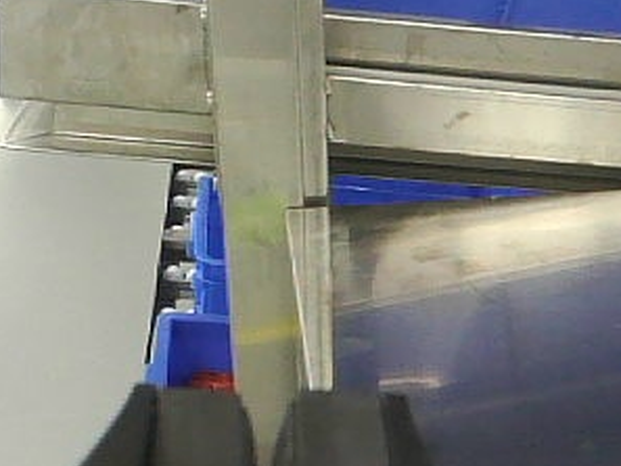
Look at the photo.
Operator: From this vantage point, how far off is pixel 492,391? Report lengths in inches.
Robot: 15.5
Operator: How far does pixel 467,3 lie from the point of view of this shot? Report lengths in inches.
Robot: 27.3
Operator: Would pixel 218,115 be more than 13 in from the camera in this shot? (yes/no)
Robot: yes
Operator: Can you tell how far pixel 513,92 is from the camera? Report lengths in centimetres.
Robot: 62.1
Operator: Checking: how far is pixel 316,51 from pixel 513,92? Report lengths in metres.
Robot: 0.126
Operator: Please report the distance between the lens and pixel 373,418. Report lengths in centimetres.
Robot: 10.6
